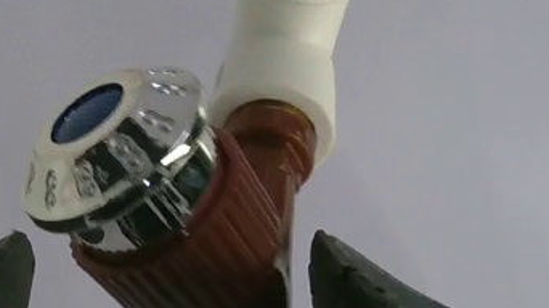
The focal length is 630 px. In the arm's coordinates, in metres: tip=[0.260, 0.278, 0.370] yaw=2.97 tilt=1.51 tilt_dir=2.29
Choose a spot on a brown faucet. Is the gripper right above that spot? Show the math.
Brown faucet: at (227, 228)
Going straight down, the gripper lands: left of the picture
Offset right in the picture ≈ 0.008 m
Offset up in the picture ≈ 0.034 m
Picture right, in the arm's axes = (cos(yaw), sin(yaw)) = (cos(2.97), sin(2.97)) = (-0.985, 0.171)
Picture up, in the arm's axes = (-sin(yaw), cos(yaw)) = (-0.171, -0.985)
Move = offset right × picture right + offset up × picture up = 0.008 × (-0.985, 0.171) + 0.034 × (-0.171, -0.985) = (-0.014, -0.032) m
New position = tip + move = (0.260, 0.278) + (-0.014, -0.032) = (0.246, 0.246) m
Length of the move = √((-0.014)² + (-0.032)²) = 0.035 m
Lined up (within 0.02 m)? 0.035 ≥ 0.02, so no
